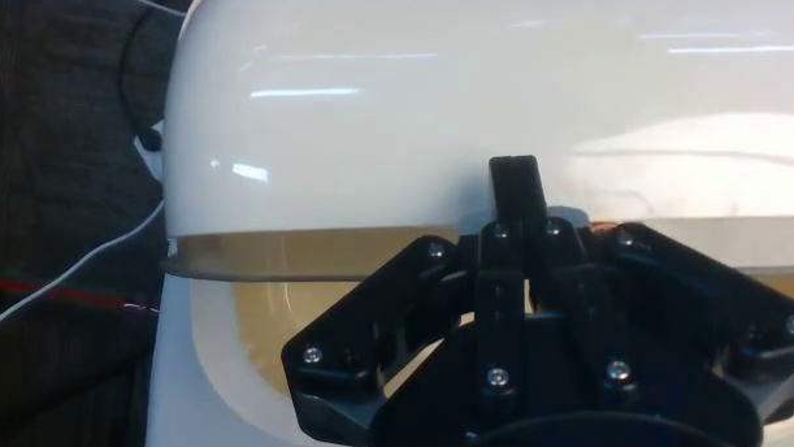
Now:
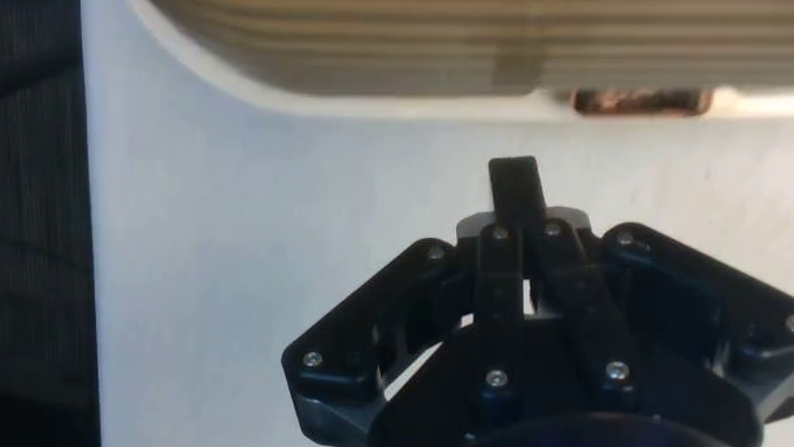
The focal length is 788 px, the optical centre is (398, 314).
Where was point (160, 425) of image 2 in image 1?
out of view
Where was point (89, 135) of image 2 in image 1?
out of view
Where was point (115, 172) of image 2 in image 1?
out of view
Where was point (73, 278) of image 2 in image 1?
out of view
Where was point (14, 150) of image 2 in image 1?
[36, 444]
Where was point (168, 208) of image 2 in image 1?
out of view
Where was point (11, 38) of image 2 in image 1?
[48, 349]
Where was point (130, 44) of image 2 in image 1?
[187, 386]
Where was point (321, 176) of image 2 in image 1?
out of view
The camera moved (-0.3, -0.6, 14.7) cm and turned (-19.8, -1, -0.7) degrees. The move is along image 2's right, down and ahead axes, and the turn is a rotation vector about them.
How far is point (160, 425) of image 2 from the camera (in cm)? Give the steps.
In image 1: out of view, so can't triangulate
Estimated depth ≈ 53.1 cm
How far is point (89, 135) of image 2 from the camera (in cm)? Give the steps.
In image 1: out of view, so can't triangulate
Estimated depth ≈ 45.0 cm
